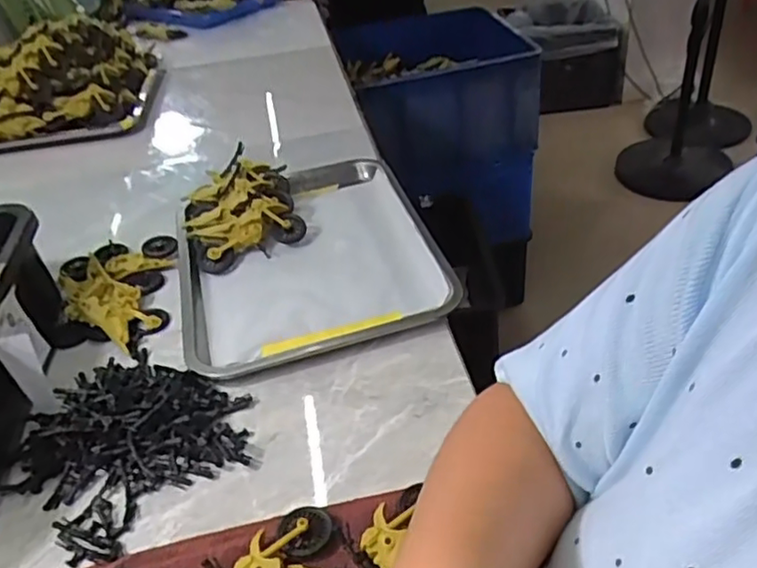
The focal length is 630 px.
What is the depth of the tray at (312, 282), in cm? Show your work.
Edges: (183, 358), (460, 280)
True size ≈ 31.9 cm
Apparent size = √((460 - 183)² + (358 - 280)²) = 288 px
Depth = focal length · true size / apparent size = 630 · 31.9 / 288 = 69.8 cm
